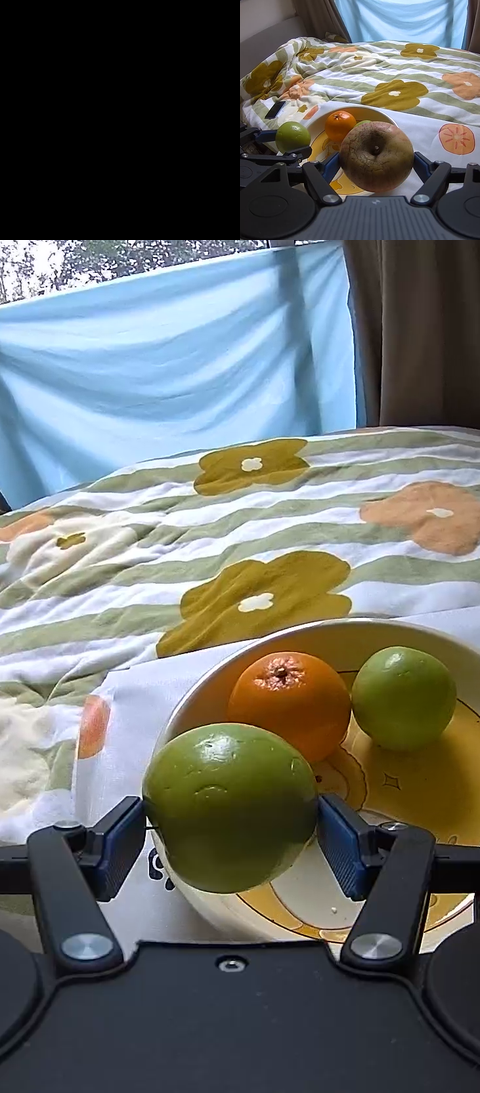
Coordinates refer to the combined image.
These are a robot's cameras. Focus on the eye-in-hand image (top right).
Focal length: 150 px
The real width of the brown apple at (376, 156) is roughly 6.2 cm.
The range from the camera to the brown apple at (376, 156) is 11.7 cm.
